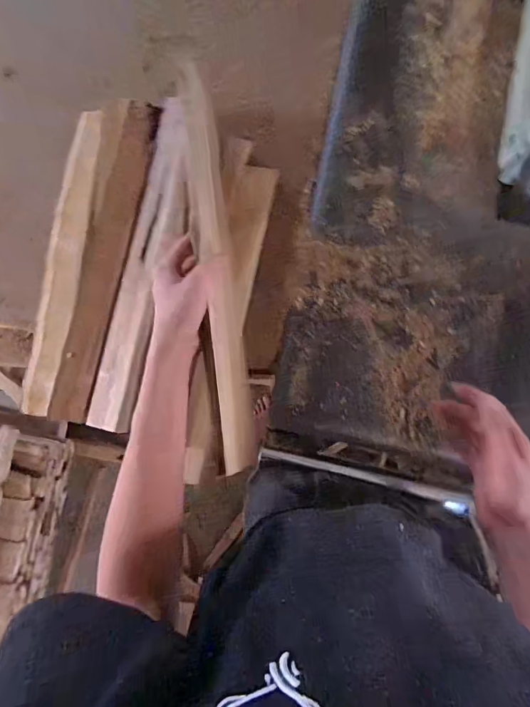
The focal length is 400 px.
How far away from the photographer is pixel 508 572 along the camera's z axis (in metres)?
0.38

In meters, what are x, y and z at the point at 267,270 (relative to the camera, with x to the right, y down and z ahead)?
(0.004, -0.125, 0.608)

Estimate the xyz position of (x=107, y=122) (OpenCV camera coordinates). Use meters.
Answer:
(-0.232, -0.341, 0.596)

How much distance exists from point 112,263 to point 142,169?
0.14m

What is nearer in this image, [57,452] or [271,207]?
[271,207]

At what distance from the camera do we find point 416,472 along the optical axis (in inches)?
22.02

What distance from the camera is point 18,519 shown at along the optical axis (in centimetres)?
105.1

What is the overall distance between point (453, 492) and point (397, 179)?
45.5 centimetres

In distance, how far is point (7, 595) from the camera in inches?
41.66

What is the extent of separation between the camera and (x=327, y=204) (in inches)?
23.98

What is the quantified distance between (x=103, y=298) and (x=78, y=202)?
6.63 inches

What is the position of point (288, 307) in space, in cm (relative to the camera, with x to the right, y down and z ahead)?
(3.4, -6.8, 60.1)

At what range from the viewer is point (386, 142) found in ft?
2.00

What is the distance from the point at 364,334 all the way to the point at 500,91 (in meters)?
0.42

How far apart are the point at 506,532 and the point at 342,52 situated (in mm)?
697

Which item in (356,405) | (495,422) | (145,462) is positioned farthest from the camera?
(356,405)

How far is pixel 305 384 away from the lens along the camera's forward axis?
0.59 m

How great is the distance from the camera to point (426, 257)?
59.7 centimetres

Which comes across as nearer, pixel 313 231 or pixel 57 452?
pixel 313 231

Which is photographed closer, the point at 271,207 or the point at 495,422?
the point at 495,422

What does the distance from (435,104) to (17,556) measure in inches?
53.67

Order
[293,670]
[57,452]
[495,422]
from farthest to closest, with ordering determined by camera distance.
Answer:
[57,452] > [495,422] > [293,670]

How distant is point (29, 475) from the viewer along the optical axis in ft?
3.56
